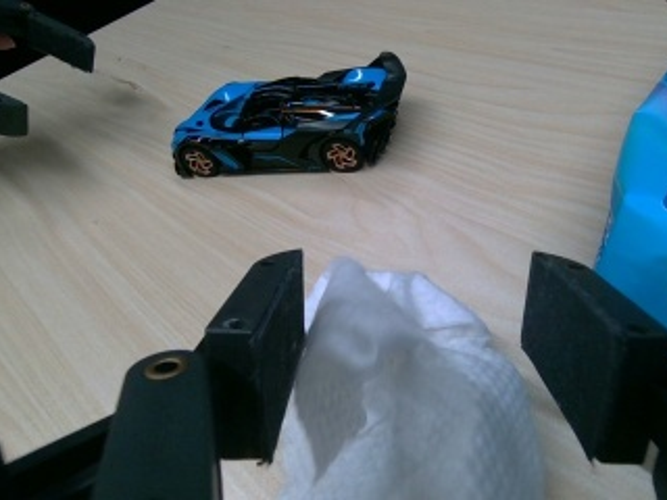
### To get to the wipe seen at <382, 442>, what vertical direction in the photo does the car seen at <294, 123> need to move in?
down

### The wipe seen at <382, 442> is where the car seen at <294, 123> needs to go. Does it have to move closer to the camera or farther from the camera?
closer

